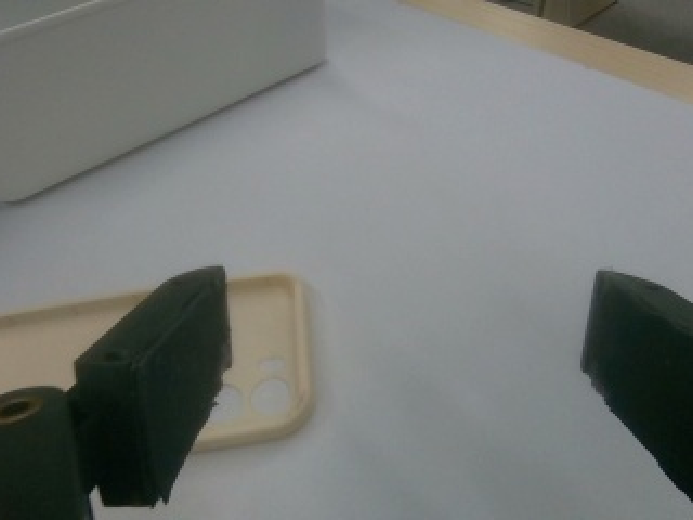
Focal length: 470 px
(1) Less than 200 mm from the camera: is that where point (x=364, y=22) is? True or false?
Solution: false
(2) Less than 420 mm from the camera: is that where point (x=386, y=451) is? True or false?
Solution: true
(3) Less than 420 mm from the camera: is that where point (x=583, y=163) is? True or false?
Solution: true
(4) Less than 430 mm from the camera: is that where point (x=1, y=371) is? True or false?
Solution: true
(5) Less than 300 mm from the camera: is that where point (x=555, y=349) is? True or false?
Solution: true
